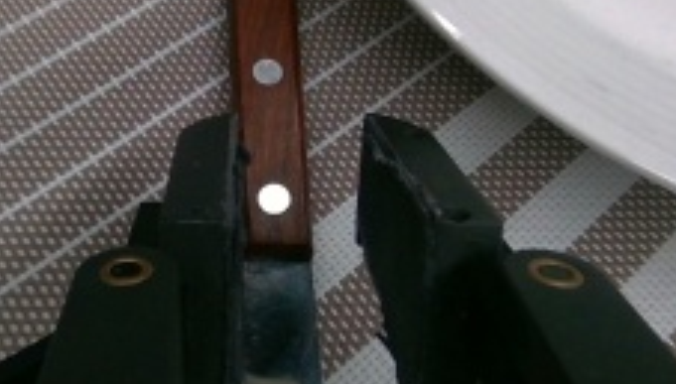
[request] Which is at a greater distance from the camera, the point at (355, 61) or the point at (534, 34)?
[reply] The point at (355, 61).
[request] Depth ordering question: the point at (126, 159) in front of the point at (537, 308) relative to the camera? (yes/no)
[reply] No.
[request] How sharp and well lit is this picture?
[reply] The picture is rather dim and a little soft, with the dark jaws showing little detail.
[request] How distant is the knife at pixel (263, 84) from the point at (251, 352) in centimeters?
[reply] 5.3cm.
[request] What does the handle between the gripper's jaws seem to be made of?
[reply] It seems to be made of reddish-brown wood with shiny metal rivets.
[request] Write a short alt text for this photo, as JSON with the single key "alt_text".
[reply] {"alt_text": "Dark gripper jaws on either side of a riveted handle, with a white dish nearby on a striped woven mat"}
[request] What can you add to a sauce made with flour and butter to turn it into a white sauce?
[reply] Milk
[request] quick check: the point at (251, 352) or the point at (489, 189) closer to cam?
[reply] The point at (251, 352).
